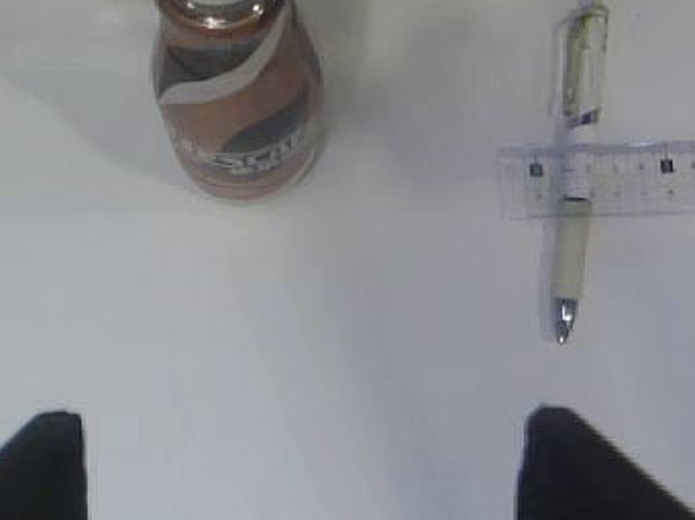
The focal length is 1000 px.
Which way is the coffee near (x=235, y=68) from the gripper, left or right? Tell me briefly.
Going by the photo, left.
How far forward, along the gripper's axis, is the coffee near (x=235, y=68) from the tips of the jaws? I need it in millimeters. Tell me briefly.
Something like 181 mm.
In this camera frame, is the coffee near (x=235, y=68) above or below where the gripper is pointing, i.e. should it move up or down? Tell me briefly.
Up in the wrist-cam view.
